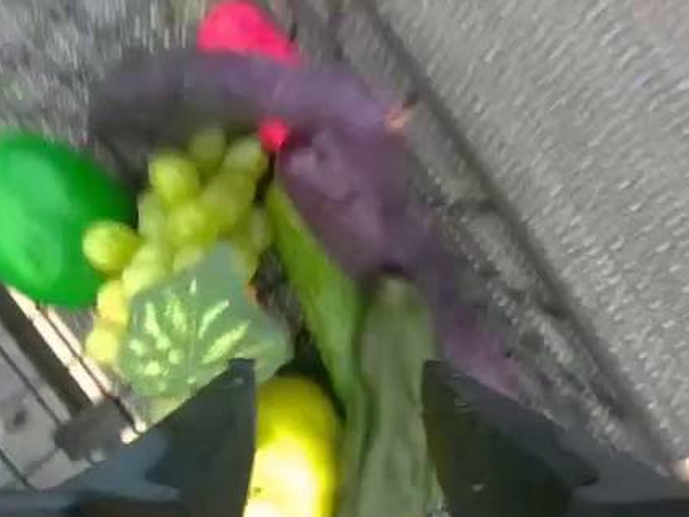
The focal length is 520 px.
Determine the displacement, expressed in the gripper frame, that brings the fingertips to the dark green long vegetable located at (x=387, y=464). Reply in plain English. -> To get to the dark green long vegetable located at (x=387, y=464): 2.8 centimetres right, 9.0 centimetres down and 8.4 centimetres forward.
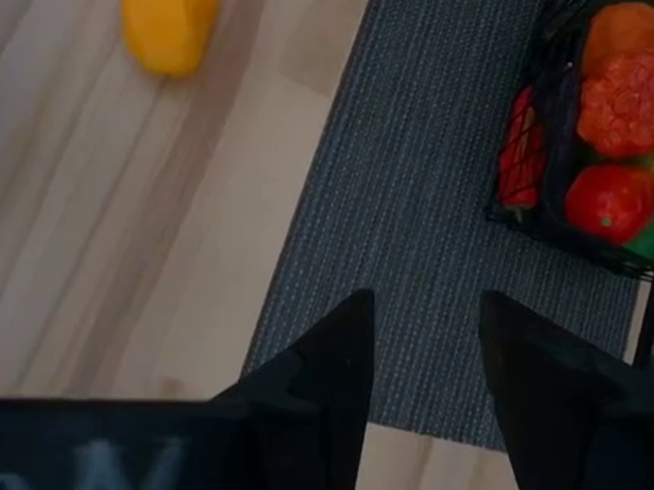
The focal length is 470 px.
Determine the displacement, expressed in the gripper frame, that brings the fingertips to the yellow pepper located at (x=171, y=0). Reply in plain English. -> To get to the yellow pepper located at (x=171, y=0): 15.2 centimetres left, 9.5 centimetres up and 23.5 centimetres forward.
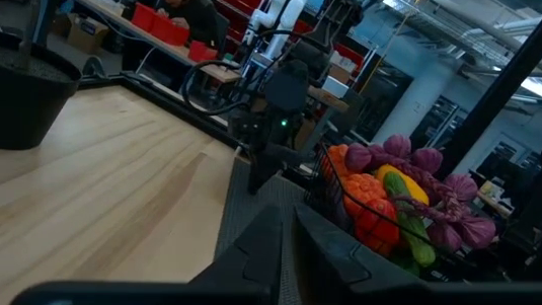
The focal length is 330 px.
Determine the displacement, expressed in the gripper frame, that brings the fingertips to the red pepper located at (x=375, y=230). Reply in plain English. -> To get to the red pepper located at (x=375, y=230): 16.0 centimetres right, 20.1 centimetres down and 32.4 centimetres forward.
